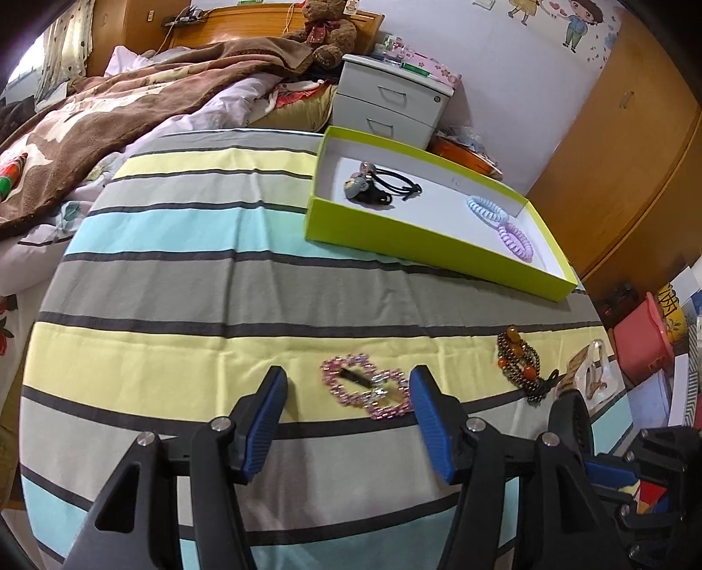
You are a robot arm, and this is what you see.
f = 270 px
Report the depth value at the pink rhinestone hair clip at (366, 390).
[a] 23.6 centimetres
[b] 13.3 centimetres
b
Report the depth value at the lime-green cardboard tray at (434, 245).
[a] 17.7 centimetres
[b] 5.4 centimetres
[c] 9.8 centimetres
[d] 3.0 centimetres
a
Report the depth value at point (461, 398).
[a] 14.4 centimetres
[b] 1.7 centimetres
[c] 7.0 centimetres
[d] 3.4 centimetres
a
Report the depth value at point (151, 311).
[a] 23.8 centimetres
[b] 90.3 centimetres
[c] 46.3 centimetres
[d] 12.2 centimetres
d
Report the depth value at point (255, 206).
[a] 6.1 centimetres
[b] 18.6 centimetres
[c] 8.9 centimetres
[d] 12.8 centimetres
b
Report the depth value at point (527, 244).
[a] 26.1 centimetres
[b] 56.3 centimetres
a
